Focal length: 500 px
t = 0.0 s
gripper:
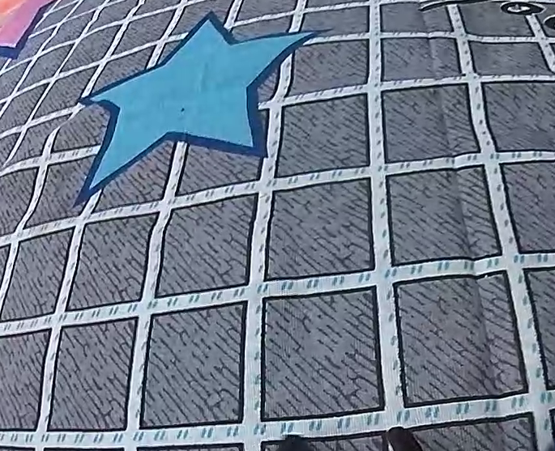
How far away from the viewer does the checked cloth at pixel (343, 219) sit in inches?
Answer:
6.4
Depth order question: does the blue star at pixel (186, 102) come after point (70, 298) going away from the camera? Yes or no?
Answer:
yes
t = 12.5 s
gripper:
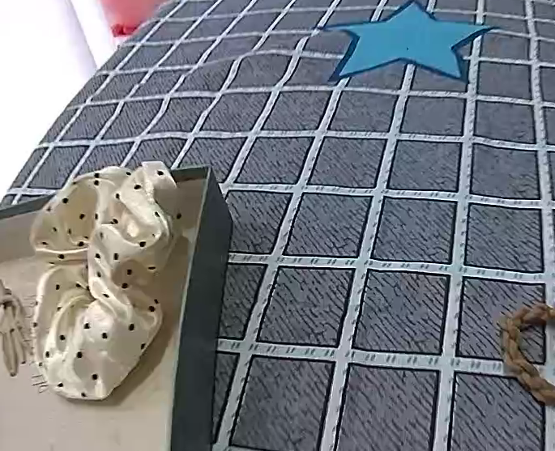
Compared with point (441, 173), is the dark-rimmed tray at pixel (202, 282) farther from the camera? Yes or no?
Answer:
no
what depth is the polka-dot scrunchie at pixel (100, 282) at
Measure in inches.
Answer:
7.6
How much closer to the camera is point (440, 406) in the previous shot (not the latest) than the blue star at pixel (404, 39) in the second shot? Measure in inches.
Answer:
8.4
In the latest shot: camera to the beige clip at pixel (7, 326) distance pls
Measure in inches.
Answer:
9.1
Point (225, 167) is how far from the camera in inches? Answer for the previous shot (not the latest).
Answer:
7.5
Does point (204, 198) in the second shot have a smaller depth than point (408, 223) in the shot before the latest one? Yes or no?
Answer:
no
